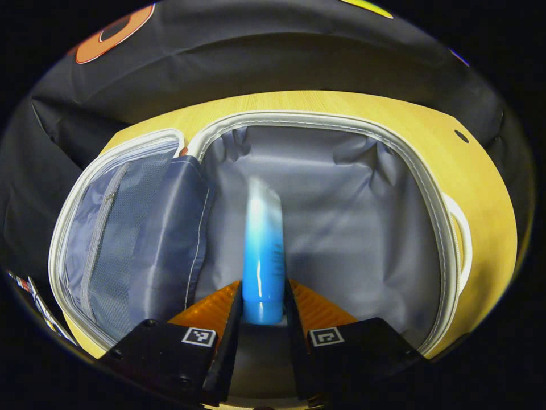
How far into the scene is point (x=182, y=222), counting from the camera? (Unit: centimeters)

11.1 cm

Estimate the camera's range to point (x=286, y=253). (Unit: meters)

0.155 m

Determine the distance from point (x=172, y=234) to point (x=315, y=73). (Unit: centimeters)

38.7 cm

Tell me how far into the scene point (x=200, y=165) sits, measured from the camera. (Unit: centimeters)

13.7 cm

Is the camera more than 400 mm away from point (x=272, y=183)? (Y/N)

N

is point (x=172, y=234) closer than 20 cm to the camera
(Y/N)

Y

